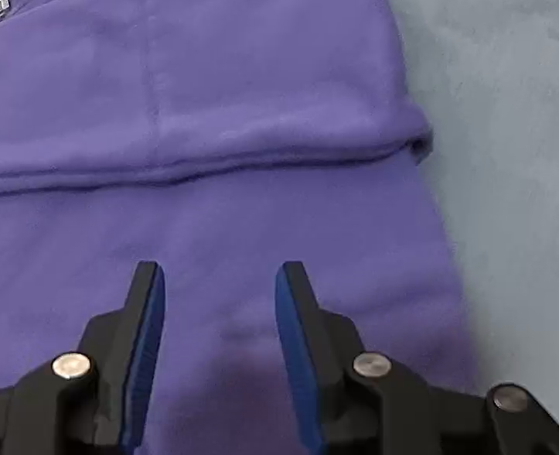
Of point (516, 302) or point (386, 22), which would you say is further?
point (386, 22)

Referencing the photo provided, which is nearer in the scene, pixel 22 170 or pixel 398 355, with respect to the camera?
pixel 398 355

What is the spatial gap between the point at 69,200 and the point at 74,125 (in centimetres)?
4.6

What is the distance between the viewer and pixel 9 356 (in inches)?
7.77

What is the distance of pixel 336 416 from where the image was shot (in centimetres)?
7.8

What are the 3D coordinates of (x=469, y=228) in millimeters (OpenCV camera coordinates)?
(85, 3, 201)

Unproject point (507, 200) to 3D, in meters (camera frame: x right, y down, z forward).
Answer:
(0.106, -0.009, 0.203)

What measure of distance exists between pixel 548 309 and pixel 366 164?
4.21 inches

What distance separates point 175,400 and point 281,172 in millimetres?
111

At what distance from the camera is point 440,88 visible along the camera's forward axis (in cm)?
23.1

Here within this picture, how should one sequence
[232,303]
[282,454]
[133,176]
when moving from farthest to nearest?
[133,176]
[232,303]
[282,454]

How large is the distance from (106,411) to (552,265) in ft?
0.62

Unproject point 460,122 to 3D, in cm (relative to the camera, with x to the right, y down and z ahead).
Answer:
(9.1, -4.9, 22.1)

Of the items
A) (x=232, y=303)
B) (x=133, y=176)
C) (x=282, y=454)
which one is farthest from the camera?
(x=133, y=176)

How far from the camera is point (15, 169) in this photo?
0.23 meters

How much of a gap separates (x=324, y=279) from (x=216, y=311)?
0.05 metres

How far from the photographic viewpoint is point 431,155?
0.711 ft

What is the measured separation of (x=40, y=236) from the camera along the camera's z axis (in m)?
0.22

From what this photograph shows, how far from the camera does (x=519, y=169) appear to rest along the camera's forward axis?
0.21 metres

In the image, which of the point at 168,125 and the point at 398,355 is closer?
the point at 398,355

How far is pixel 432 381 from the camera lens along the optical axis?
0.573 feet

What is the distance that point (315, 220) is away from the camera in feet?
0.68

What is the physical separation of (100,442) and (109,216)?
0.561 feet
